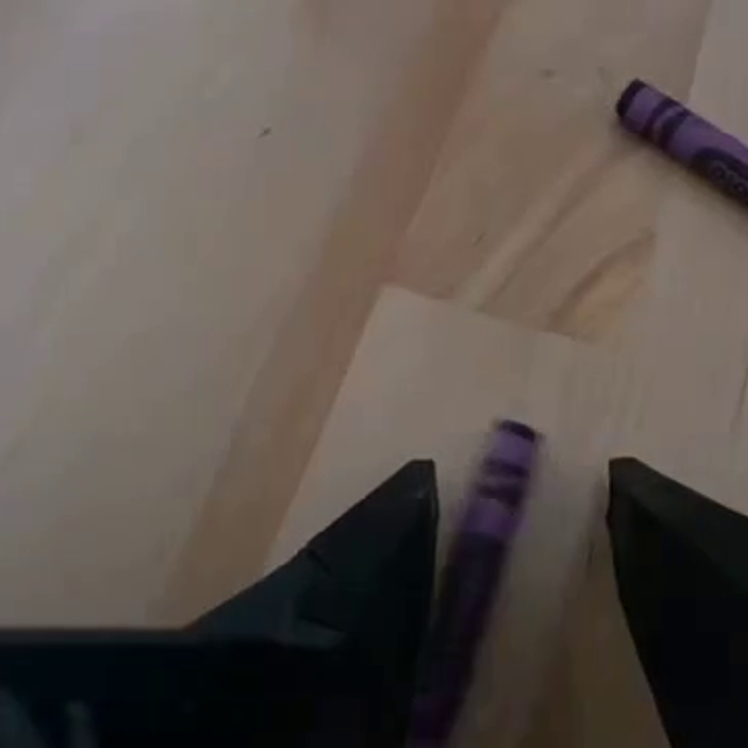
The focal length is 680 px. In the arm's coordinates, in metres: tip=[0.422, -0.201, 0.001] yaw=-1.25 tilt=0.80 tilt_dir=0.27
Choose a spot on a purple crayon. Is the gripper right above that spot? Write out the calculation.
Purple crayon: pixel (485, 510)
Spot straight below the gripper: (530, 499)
Error right in the image ≈ -0.007 m
Error up in the image ≈ -0.002 m
Image right, in the arm's axes = (cos(yaw), sin(yaw)) = (cos(-1.25), sin(-1.25)) = (0.315, -0.949)
Image up, in the arm's axes = (-sin(yaw), cos(yaw)) = (0.949, 0.315)
Move = error right × image right + error up × image up = -0.007 × (0.315, -0.949) + (-0.002) × (0.949, 0.315) = (-0.004, 0.006) m
New position = tip + move = (0.422, -0.201) + (-0.004, 0.006) = (0.418, -0.195) m
Length of the move = √((-0.004)² + 0.006²) = 0.007 m
Lined up (within 0.02 m)? 0.007 < 0.02, so yes
